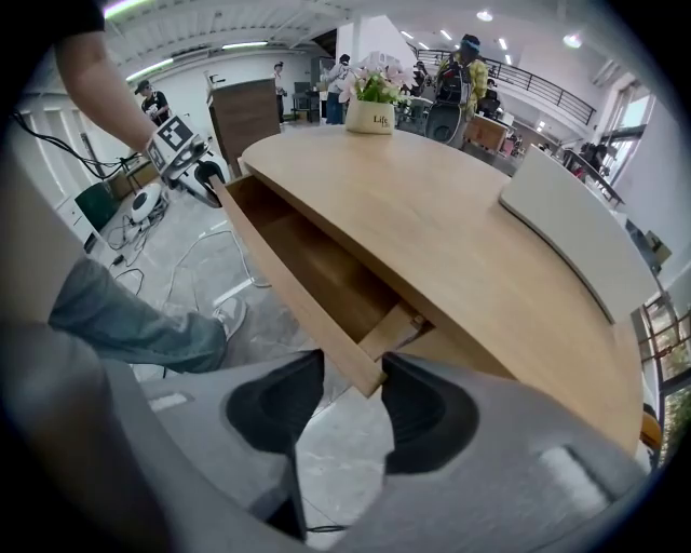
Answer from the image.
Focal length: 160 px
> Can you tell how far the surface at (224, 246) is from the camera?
706 mm
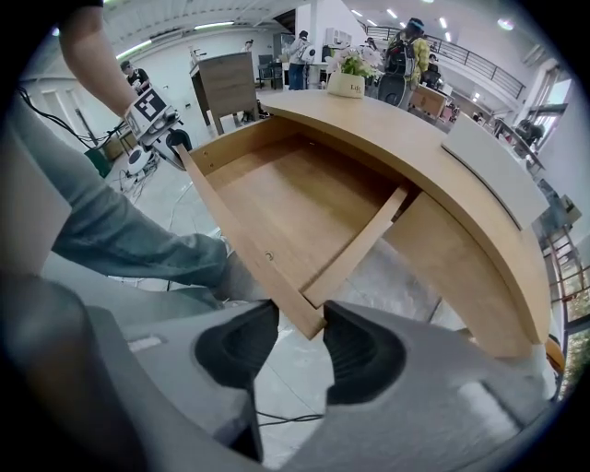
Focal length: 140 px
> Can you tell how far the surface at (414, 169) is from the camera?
124 mm
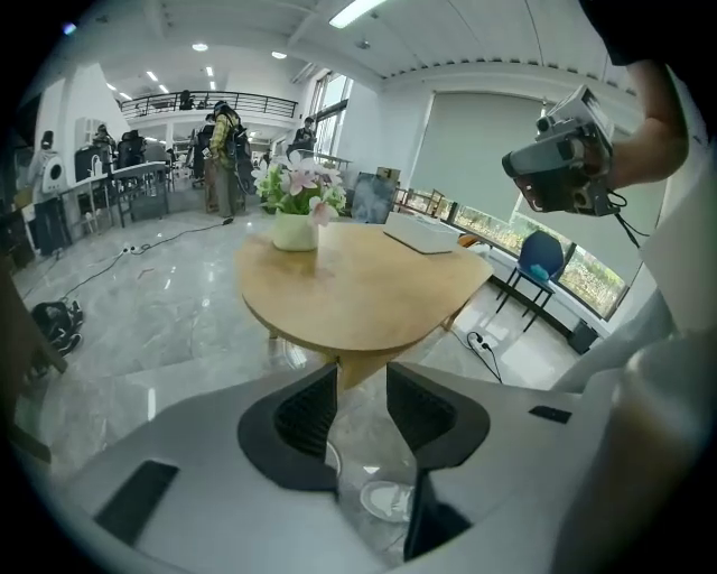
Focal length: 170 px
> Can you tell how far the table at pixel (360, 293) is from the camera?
281 mm
